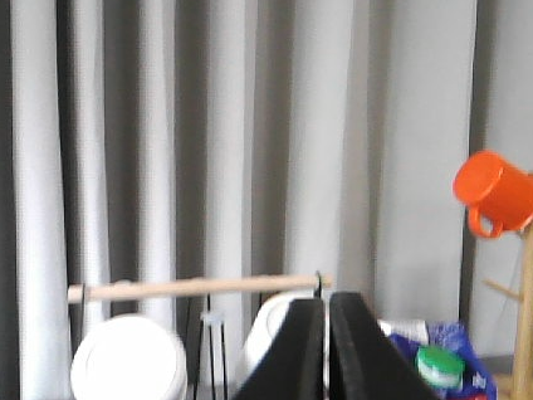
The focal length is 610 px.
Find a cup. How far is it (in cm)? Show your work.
Location: (500, 194)
Edge pixels: (455, 176), (532, 220)
Span in pixels = sqrt((532 - 455)**2 + (220 - 176)**2) = 89 px
Actual span ~ 9.1 cm
Depth = focal length * actual span / span in pixels = 610 * 9.1 / 89 = 62.4 cm
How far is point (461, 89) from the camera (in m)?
0.786
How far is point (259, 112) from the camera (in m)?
0.740
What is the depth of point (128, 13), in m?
0.669
